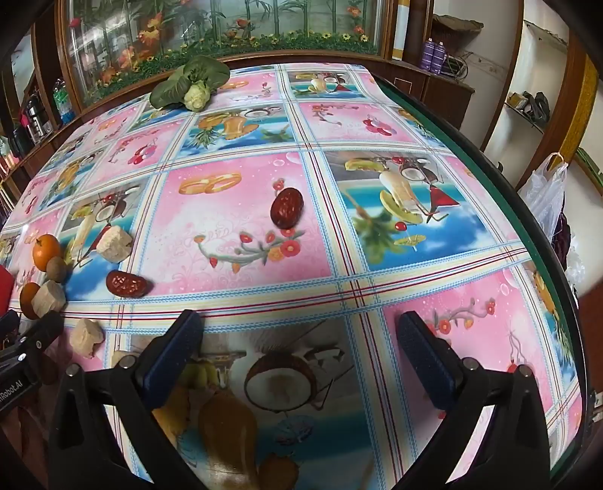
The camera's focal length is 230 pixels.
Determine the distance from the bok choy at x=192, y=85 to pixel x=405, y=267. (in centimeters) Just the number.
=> 36.3
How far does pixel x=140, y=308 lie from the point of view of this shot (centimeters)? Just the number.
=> 11.1
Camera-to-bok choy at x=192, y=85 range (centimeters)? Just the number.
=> 25.7
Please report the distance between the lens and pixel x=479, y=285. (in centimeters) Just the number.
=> 12.1
